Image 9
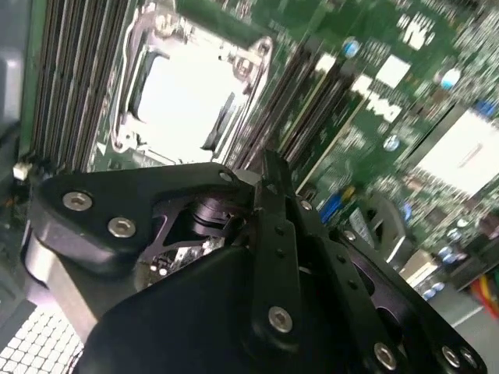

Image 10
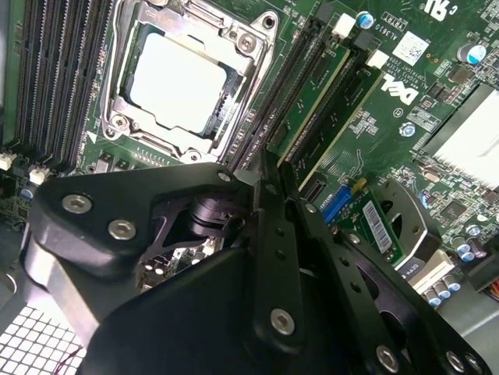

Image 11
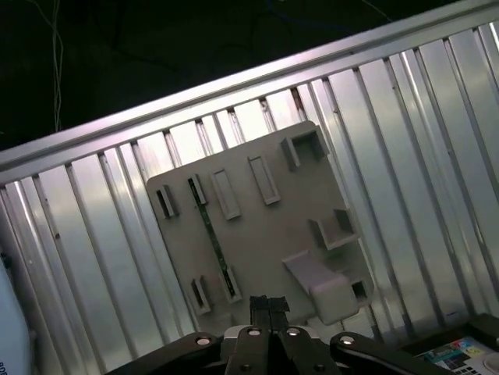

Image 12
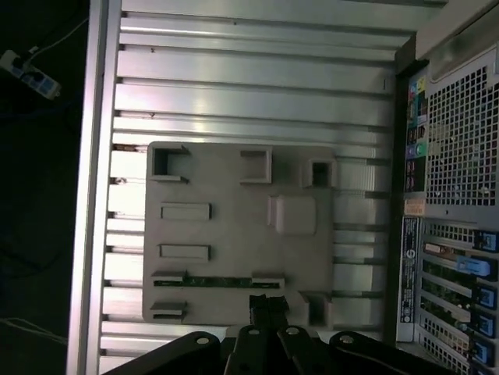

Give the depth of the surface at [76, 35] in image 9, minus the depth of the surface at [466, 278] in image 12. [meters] -0.103 m
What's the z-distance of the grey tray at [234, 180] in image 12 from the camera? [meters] around 0.354 m
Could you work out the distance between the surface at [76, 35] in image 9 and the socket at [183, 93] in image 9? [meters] around 0.064 m
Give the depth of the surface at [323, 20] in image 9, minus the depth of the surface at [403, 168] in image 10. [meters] -0.027 m
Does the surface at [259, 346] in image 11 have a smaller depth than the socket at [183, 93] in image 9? yep
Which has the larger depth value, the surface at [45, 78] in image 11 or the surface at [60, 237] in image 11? the surface at [45, 78] in image 11
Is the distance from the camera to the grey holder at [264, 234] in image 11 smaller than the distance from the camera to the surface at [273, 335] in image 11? nope
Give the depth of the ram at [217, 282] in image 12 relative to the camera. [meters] around 0.350 m
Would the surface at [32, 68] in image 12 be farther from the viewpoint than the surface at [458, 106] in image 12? yep
